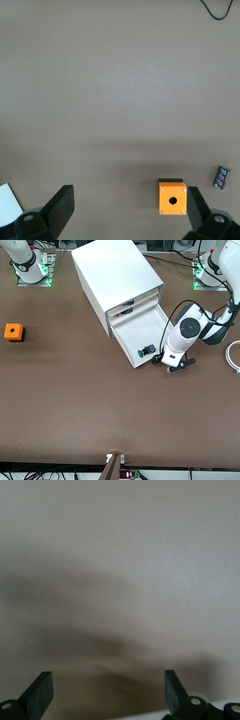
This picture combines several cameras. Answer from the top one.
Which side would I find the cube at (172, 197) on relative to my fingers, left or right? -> Right
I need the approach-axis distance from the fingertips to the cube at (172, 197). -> Approx. 35.5 cm
